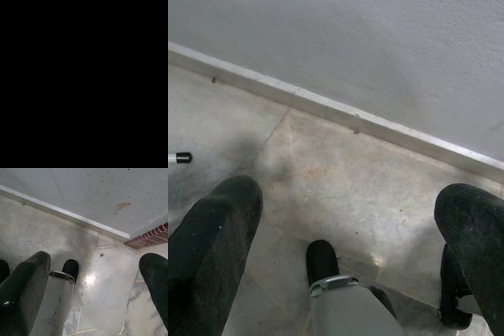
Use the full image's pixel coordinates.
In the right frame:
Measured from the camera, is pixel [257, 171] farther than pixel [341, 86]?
Yep.

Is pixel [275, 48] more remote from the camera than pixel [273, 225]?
Nope.

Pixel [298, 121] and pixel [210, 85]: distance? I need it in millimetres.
252 millimeters.

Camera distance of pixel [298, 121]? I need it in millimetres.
703 millimeters.

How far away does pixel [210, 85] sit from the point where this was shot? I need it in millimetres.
720 millimeters.

